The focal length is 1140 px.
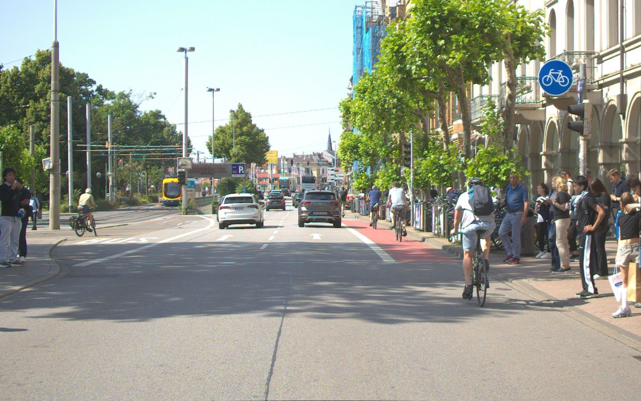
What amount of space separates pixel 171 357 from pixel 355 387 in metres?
2.08

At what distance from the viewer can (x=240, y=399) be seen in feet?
27.0

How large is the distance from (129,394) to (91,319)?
496 cm

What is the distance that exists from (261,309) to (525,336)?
3.46 meters

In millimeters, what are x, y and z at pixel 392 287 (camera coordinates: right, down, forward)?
(1148, 1413, 17838)

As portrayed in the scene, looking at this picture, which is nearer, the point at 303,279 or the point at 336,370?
the point at 336,370

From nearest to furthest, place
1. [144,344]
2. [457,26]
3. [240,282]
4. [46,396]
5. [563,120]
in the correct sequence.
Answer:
1. [46,396]
2. [144,344]
3. [240,282]
4. [457,26]
5. [563,120]

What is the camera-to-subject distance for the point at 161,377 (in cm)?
913

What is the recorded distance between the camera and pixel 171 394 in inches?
331

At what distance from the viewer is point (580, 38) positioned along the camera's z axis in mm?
37857

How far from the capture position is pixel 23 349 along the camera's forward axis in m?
10.7

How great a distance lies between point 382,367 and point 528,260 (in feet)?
45.3

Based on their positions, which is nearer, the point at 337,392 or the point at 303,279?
the point at 337,392

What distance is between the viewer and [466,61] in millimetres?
35250

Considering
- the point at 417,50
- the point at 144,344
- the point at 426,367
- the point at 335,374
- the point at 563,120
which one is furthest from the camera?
the point at 563,120

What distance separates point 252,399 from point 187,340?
3181 millimetres

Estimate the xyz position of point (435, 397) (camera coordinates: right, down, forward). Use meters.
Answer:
(0.87, 1.48, 8.49)

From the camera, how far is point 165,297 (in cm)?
1572

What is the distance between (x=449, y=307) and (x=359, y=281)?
370 centimetres

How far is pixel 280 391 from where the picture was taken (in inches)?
337

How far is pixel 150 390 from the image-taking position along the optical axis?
8631 millimetres

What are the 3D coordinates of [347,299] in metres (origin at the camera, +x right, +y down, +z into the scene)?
(0.39, 1.41, 15.69)

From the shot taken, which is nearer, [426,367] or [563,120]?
[426,367]
